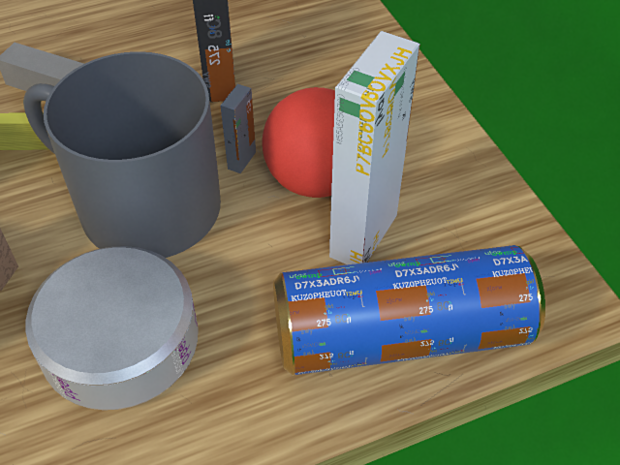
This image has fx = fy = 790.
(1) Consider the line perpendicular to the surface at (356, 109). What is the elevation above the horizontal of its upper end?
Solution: ~0 degrees
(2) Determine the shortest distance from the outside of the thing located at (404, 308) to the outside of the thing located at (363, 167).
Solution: ~2 cm
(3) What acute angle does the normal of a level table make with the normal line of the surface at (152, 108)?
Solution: ~90 degrees
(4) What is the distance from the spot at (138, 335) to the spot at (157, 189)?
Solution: ~8 cm
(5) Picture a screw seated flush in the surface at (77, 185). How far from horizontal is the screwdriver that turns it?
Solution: ~1 degree
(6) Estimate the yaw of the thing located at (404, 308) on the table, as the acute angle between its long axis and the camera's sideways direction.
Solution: ~8 degrees
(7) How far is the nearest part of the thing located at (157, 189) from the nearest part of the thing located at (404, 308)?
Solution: ~7 cm
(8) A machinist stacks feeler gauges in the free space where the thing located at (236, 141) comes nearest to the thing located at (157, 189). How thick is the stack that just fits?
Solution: ~1 cm
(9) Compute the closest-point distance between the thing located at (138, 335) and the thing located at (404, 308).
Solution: ~4 cm
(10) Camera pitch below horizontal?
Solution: ~51 degrees
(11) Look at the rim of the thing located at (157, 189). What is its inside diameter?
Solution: ~9 cm
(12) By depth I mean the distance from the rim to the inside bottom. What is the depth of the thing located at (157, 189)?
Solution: ~8 cm
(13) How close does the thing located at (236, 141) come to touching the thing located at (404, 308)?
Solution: ~11 cm
